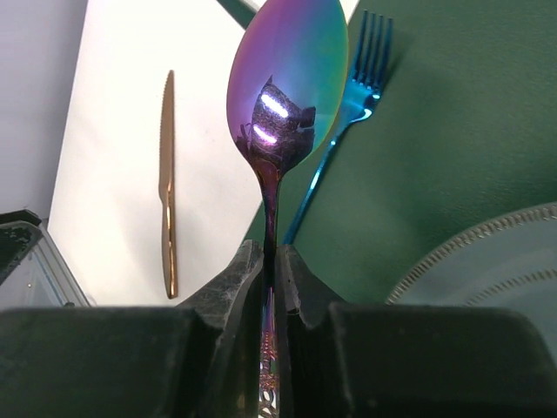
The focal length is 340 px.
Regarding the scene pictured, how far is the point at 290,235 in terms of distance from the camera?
9.48 inches

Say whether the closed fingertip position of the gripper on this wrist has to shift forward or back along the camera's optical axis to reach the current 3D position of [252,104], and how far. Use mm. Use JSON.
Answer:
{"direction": "back", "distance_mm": 35}

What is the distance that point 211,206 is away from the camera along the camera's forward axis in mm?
295

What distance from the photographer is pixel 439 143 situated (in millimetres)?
179

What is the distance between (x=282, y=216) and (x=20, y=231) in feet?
0.522

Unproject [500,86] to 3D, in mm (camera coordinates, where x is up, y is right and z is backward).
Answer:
(57, 106, -160)

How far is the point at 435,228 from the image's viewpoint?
7.17 inches

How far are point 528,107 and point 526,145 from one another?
0.017 m

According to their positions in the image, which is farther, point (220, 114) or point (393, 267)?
point (220, 114)

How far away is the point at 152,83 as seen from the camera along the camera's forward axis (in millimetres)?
334

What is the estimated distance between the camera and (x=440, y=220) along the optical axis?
0.180 metres

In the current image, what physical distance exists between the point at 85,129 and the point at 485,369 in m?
0.495

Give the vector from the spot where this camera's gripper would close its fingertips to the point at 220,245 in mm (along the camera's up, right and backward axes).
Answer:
(-14, -45, -141)

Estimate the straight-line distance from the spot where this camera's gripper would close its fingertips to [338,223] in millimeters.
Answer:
81

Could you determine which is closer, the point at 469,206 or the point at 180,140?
the point at 469,206

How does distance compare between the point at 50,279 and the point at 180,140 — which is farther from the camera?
the point at 50,279

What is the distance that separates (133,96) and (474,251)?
0.343 meters

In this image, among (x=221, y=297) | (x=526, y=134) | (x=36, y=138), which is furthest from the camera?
(x=36, y=138)

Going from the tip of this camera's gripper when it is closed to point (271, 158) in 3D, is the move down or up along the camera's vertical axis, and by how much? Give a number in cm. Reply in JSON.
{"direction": "up", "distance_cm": 3.5}

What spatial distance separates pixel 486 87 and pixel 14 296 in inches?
31.04

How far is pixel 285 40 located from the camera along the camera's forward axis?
110 mm

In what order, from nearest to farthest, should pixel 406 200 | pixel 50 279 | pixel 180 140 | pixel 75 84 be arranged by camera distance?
pixel 406 200, pixel 180 140, pixel 75 84, pixel 50 279

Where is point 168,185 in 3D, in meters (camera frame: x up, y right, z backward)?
(0.021, -0.103, -0.327)

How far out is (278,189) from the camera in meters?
0.123

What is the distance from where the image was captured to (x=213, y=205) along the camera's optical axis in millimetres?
293

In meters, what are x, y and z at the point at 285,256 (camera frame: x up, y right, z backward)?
(-0.017, 0.003, -0.119)

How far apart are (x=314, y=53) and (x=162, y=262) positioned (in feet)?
0.936
